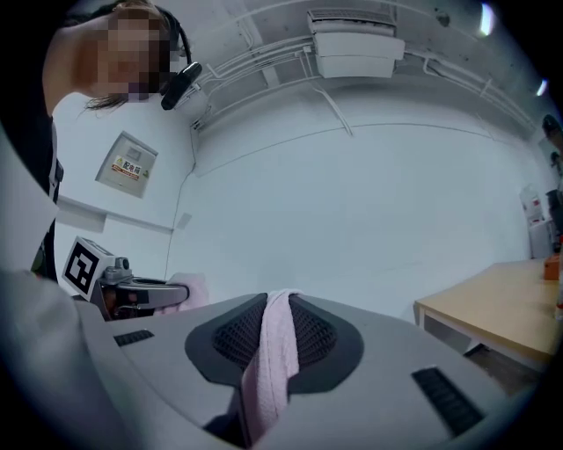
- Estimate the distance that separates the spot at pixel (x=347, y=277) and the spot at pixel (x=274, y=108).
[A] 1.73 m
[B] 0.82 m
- [A]
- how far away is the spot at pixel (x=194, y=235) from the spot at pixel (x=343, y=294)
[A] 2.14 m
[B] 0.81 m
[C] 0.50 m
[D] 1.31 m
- [D]
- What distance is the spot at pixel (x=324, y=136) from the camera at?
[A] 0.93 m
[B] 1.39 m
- [A]
